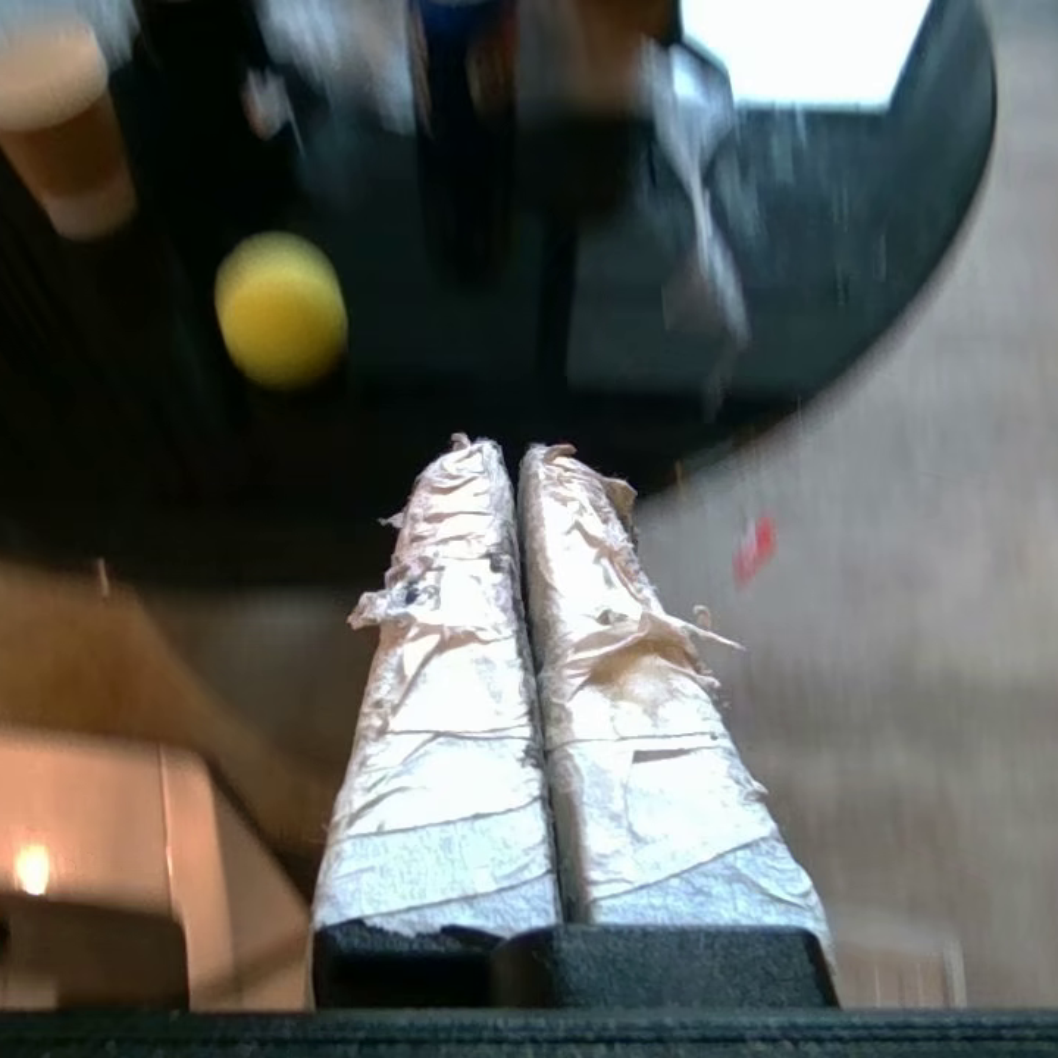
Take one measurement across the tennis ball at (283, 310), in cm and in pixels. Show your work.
Real size ≈ 6.7 cm
Endpoints: (219, 327), (342, 295)
Size in the image = √((342 − 219)² + (327 − 295)²) = 127 px
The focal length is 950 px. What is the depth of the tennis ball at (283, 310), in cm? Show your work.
Distance = focal length × real size ÷ size in the image = 950 × 6.7 ÷ 127 = 50.1 cm
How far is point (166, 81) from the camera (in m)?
0.620
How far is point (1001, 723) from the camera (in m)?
0.842
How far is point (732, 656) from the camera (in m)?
0.892
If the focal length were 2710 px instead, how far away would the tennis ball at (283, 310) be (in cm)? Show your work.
Distance = focal length × real size ÷ size in the image = 2710 × 6.7 ÷ 127 = 143.0 cm
